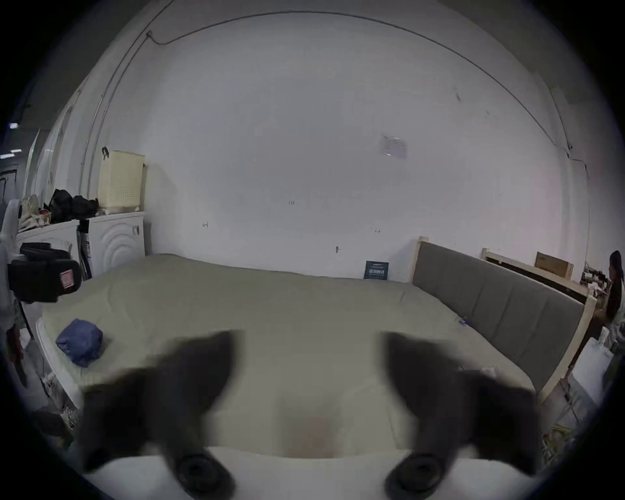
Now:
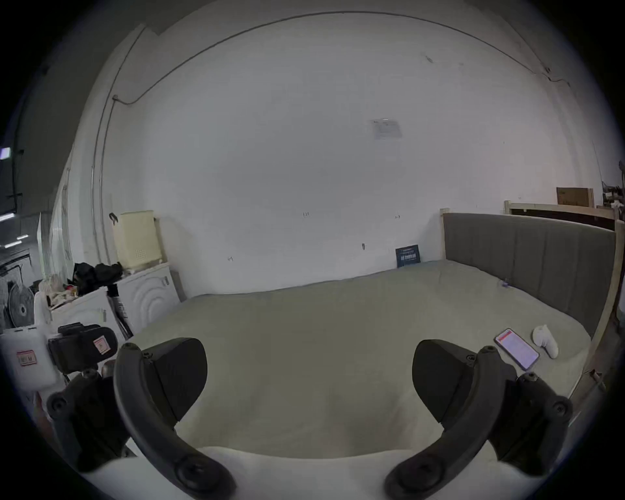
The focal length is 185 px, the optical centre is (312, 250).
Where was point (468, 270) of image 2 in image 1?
[430, 299]
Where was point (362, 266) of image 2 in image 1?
[331, 268]
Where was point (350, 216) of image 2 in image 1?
[333, 217]
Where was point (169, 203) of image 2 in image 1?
[163, 153]
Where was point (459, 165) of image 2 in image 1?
[451, 202]
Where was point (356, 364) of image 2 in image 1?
[303, 357]
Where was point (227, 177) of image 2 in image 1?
[227, 144]
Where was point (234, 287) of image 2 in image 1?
[201, 254]
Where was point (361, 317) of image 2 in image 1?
[318, 315]
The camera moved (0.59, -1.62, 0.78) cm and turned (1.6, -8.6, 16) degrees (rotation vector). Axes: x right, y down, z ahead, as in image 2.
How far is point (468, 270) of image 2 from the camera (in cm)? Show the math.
Same point in image 1: (430, 299)
Lens distortion: too large to triangulate
Estimated depth: about 74.1 cm
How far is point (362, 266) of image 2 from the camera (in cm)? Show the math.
Same point in image 1: (331, 268)
Lens distortion: small
Corrected for the turn = (331, 268) rotated by (-1.6, 8.6, -16) degrees = (365, 264)
Shift in x = 365 - 362 = 3 px, too small to triangulate
Estimated depth: about 122.7 cm
